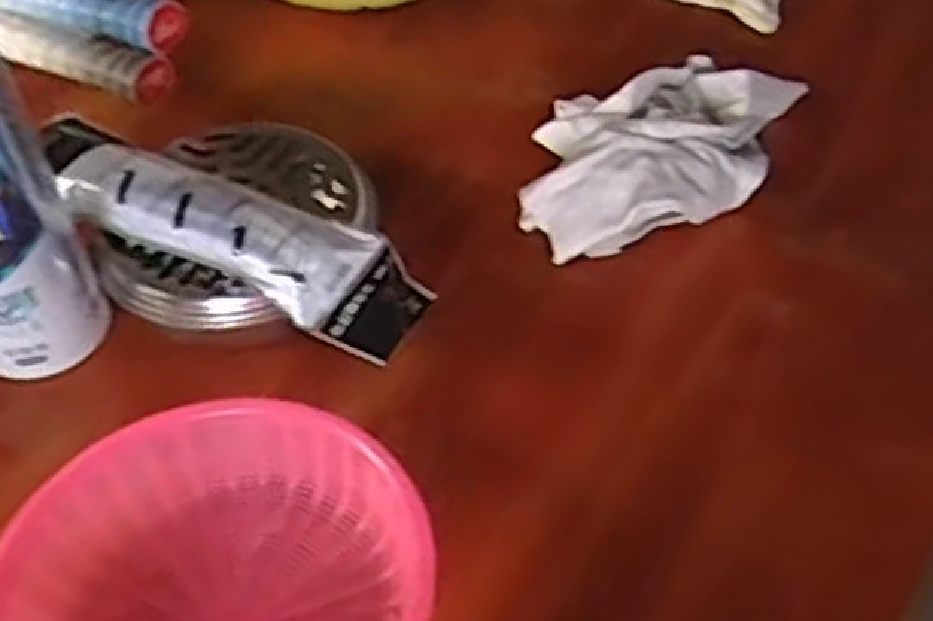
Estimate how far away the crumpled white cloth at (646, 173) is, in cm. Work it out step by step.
Edges: (520, 190), (808, 91)
Physical size: about 18.0 cm
Size in pixels = sqrt((808 - 520)^2 + (190 - 91)^2) = 305 px
Focal length: about 1080 px
Depth = focal length * physical size / size in pixels = 1080 * 18.0 / 305 = 63.7 cm
